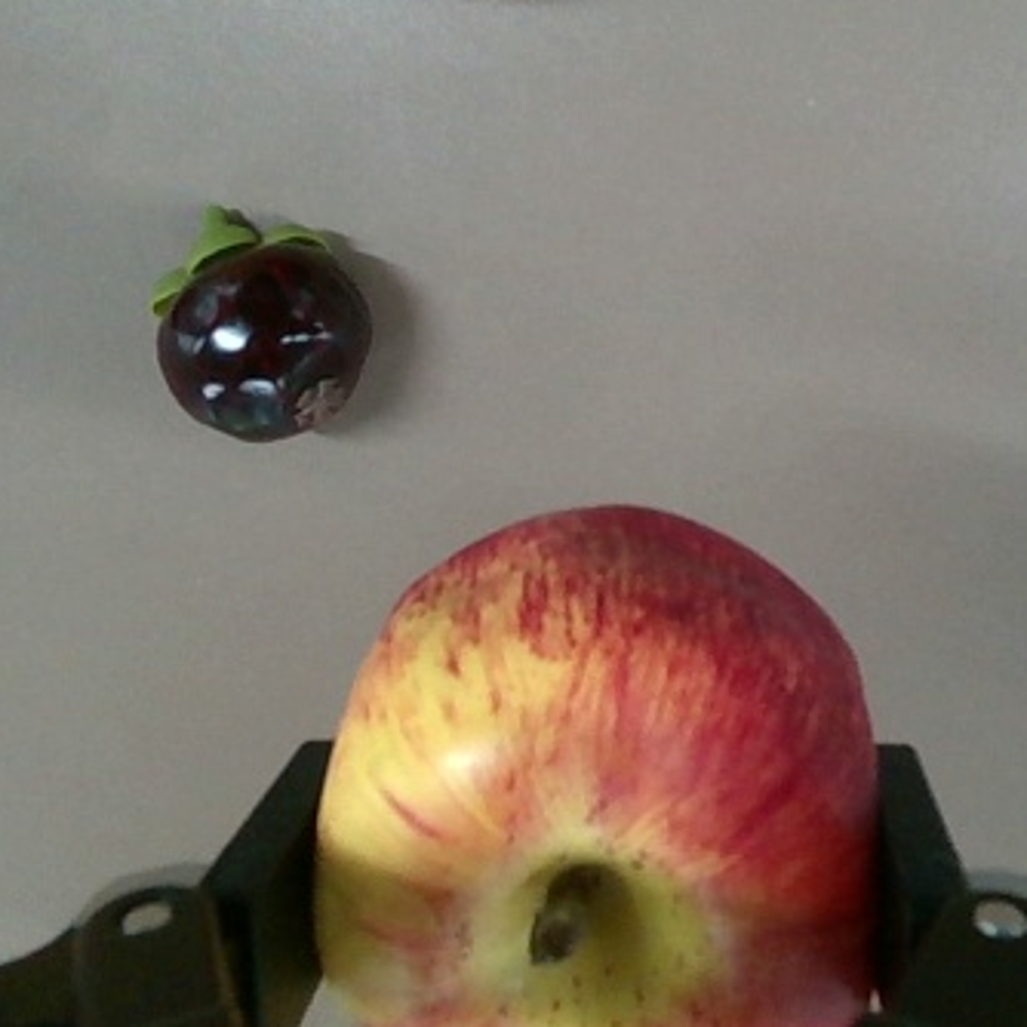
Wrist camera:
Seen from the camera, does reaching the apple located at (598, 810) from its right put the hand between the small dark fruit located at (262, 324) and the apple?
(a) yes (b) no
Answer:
(b)
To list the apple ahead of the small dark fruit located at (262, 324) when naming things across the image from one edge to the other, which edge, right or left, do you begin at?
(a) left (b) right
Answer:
(b)
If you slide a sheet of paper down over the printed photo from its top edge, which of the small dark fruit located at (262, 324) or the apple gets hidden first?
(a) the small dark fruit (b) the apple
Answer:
(a)
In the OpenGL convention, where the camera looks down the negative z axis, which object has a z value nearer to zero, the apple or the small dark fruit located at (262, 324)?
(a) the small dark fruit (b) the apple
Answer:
(b)
